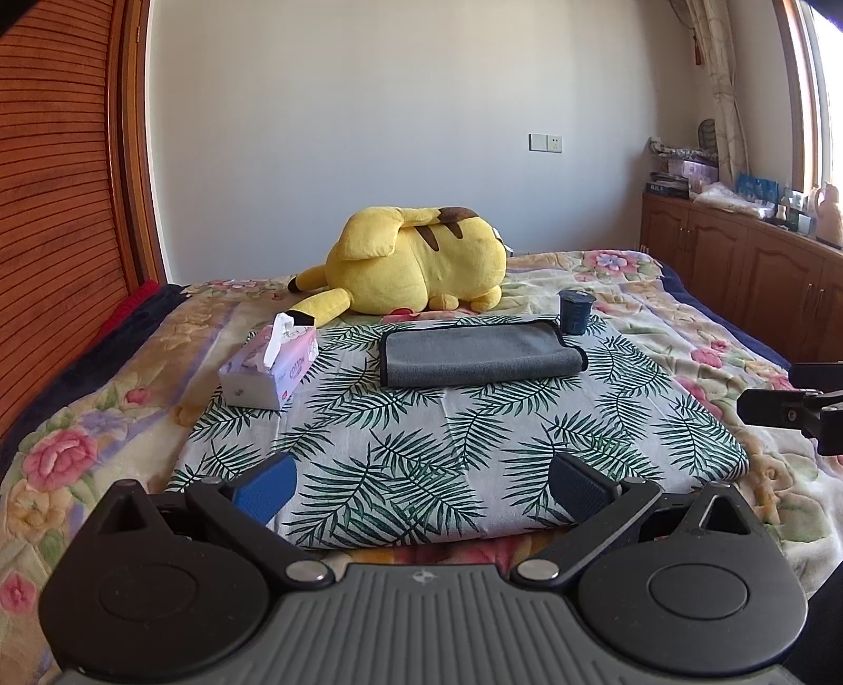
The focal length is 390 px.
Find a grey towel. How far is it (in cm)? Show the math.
Pixel: (454, 355)
Edge pixels: (381, 360), (580, 348)
Size in the image = sqrt((580 - 381)^2 + (360 - 348)^2) = 199 px
Actual size ≈ 27.5 cm
Depth = focal length * actual size / size in the image = 390 * 27.5 / 199 = 53.9 cm
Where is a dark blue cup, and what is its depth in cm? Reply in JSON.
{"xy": [575, 305], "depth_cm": 60.4}
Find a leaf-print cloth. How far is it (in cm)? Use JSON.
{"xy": [431, 465], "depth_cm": 37.1}
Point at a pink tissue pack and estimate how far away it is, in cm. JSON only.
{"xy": [262, 377], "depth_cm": 43.1}
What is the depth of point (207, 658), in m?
0.036
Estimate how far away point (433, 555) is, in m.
0.288
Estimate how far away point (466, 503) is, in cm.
31.6
